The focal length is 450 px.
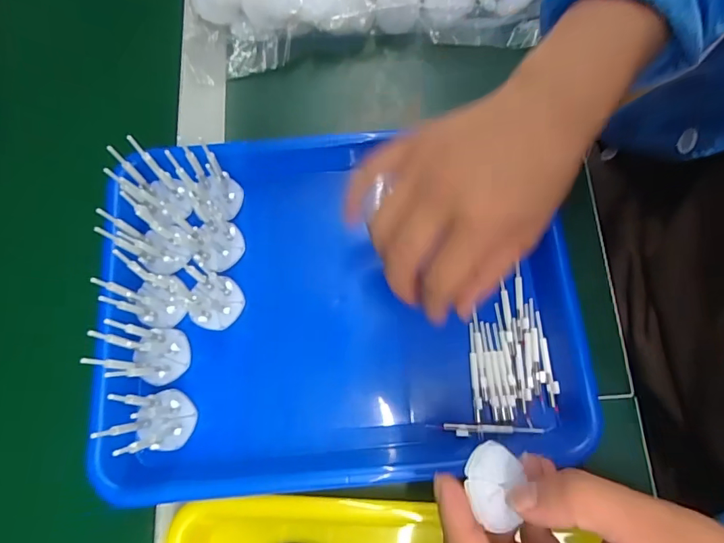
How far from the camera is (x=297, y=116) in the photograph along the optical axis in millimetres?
392

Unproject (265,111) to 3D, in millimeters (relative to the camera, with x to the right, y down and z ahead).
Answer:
(-83, -139, 391)

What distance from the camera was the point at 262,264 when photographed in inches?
13.86

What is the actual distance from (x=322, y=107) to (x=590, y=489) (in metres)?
0.335

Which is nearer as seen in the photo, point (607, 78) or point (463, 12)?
point (607, 78)

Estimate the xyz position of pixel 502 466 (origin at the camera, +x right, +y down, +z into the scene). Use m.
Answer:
(0.068, 0.094, 0.219)

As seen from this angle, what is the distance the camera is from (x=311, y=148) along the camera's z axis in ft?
1.138

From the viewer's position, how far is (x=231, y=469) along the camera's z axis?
0.970 ft

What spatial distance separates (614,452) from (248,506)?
0.264 meters

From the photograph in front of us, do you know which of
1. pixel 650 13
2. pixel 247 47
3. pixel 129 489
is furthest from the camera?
pixel 247 47

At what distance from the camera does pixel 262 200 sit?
13.98 inches

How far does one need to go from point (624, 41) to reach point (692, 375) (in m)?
0.235

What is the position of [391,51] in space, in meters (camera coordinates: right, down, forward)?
(0.027, -0.199, 0.409)

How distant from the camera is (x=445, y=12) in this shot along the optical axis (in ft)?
1.258

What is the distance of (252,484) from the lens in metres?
0.286

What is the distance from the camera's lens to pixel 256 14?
0.370 metres

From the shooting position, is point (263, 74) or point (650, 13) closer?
point (650, 13)

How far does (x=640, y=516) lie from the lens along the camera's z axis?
187 millimetres

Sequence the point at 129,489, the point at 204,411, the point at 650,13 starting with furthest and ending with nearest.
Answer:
the point at 204,411 > the point at 129,489 > the point at 650,13

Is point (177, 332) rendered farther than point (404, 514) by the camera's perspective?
Yes

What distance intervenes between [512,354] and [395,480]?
0.120 metres

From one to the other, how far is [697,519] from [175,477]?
0.925 ft

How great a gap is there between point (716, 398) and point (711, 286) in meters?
0.076
